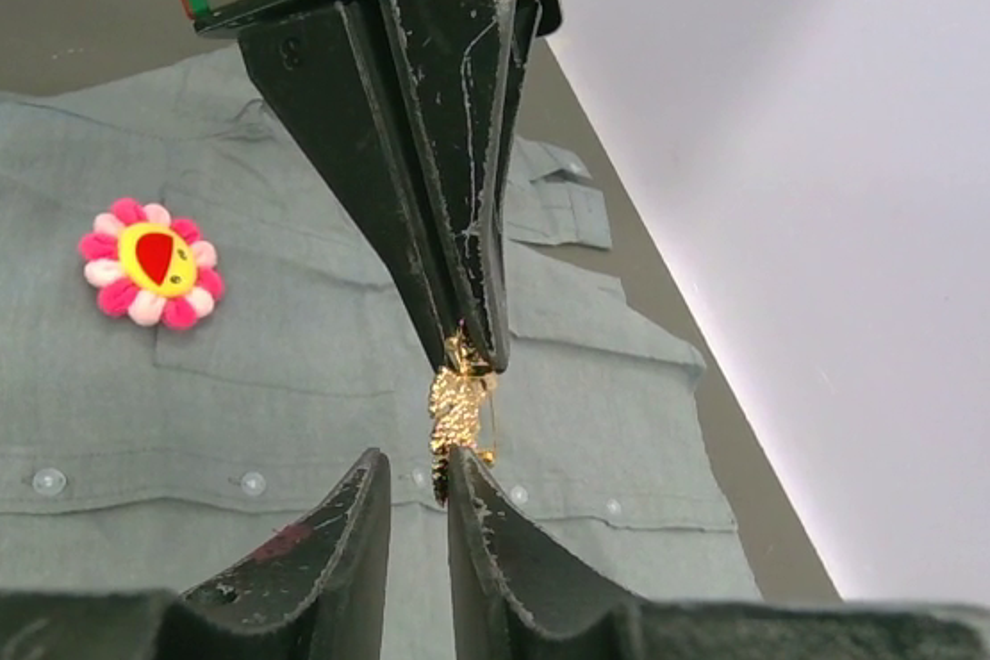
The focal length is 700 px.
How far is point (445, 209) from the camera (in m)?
0.14
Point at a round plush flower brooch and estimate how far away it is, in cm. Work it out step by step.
Position in the image: (152, 263)
Edge pixels: (80, 243), (221, 287)
Apparent size = sqrt((221 - 80)^2 + (287 - 243)^2) = 148 px
True size: about 6.9 cm
Depth = focal length * true size / apparent size = 700 * 6.9 / 148 = 32.6 cm
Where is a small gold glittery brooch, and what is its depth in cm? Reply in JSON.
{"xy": [464, 384], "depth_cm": 14.8}
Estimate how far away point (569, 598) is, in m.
0.07
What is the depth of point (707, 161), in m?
0.71
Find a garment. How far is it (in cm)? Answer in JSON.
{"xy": [65, 446], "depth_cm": 28.7}
